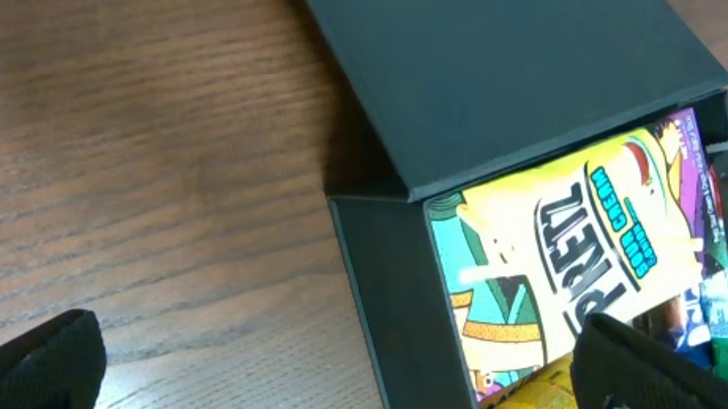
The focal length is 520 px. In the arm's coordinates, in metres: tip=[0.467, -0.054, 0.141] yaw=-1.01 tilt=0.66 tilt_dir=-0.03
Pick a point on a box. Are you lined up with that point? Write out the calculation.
Box: pixel (514, 48)
Going straight down, the gripper lands at: (200, 253)
Error right in the picture: about 0.122 m
Error up in the picture: about 0.093 m
Picture right, in the arm's axes = (cos(yaw), sin(yaw)) = (cos(-1.01), sin(-1.01)) = (0.532, -0.847)
Picture up, in the arm's axes = (-sin(yaw), cos(yaw)) = (0.847, 0.532)
Move = error right * picture right + error up * picture up = 0.122 * (0.532, -0.847) + 0.093 * (0.847, 0.532) = (0.144, -0.054) m
Target = tip + move = (0.467, -0.054) + (0.144, -0.054) = (0.611, -0.108) m
Distance to move = sqrt(0.144^2 + (-0.054)^2) = 0.154 m
Lined up (within 0.02 m)? 0.154 >= 0.02, so no
